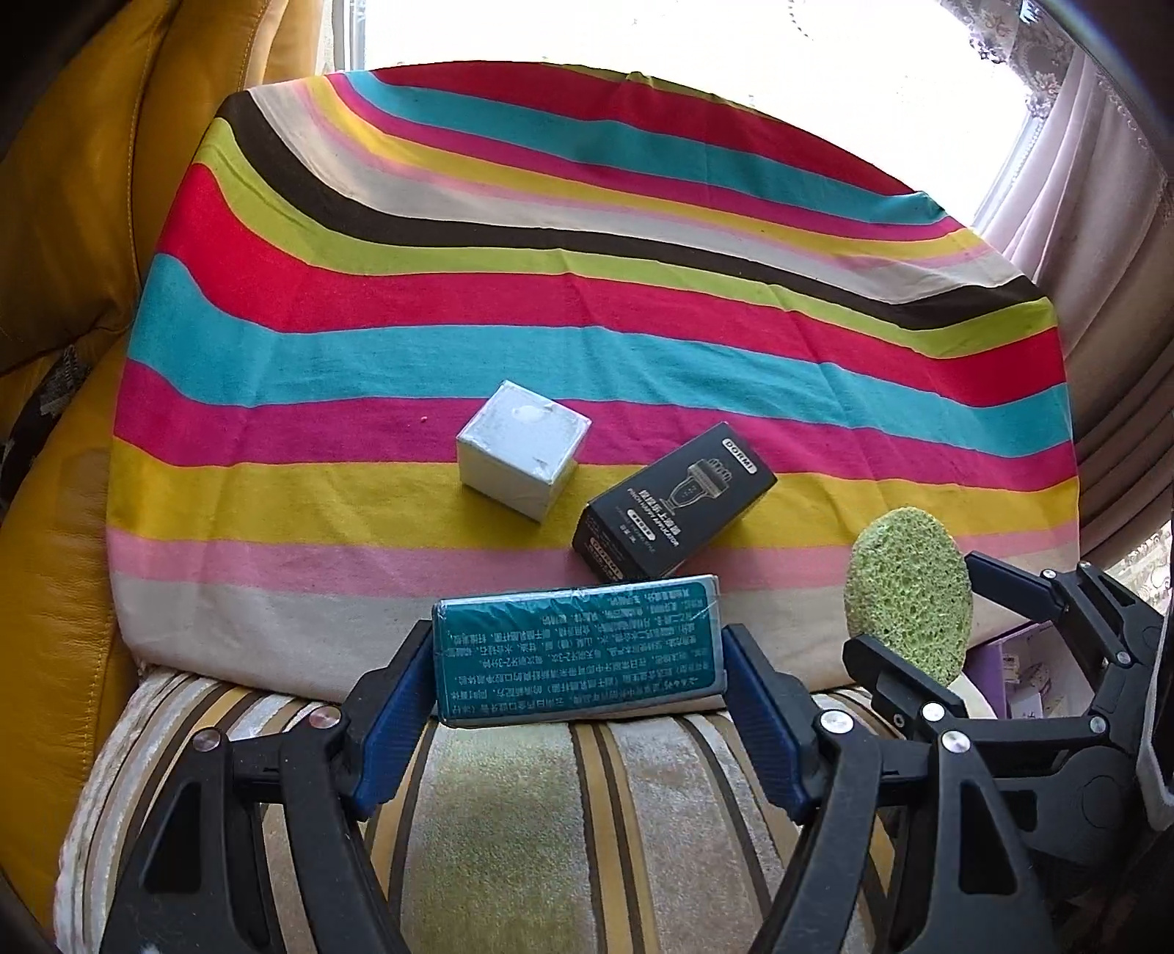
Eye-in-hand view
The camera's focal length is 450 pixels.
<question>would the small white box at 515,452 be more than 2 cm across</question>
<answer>Yep.</answer>
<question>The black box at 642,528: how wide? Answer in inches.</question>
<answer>1.5</answer>
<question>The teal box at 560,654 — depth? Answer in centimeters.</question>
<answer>9.9</answer>
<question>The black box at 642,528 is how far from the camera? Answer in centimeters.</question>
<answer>16.6</answer>
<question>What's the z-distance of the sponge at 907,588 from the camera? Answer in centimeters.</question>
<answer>13.7</answer>
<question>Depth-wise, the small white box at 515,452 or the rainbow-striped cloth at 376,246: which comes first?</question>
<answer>small white box</answer>
